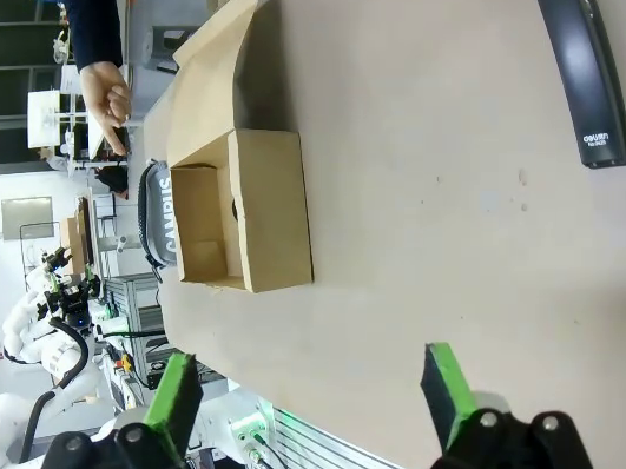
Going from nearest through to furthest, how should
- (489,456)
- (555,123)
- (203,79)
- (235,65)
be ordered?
(489,456) < (555,123) < (235,65) < (203,79)

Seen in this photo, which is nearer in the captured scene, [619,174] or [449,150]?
[619,174]

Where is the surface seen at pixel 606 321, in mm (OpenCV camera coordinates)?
(199, 58, 235)

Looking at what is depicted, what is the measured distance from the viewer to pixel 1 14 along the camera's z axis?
167.00 inches

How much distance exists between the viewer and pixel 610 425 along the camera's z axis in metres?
0.23

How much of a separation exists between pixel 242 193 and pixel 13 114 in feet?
19.61

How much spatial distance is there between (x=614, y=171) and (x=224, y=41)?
45.3cm

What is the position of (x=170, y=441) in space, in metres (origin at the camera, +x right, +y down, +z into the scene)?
(-0.036, 0.053, 0.096)

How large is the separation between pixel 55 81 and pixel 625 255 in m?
6.41

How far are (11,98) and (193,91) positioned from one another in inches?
231.16

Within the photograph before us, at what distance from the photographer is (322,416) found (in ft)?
1.69

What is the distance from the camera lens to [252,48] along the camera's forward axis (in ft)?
1.85

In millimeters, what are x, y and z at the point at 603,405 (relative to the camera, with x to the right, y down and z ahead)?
(208, 120, 234)

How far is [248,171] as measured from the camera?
0.46 metres

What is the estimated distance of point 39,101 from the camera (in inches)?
148.58

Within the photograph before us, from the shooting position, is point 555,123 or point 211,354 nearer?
point 555,123

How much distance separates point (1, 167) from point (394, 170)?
19.799ft

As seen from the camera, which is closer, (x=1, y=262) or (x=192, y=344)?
(x=192, y=344)

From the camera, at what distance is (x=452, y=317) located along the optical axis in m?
0.34

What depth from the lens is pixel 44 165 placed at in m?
4.96

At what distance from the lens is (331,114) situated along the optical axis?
444 mm

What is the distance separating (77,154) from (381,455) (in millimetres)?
4740

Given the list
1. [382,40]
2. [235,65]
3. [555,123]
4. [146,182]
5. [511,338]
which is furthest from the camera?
[146,182]
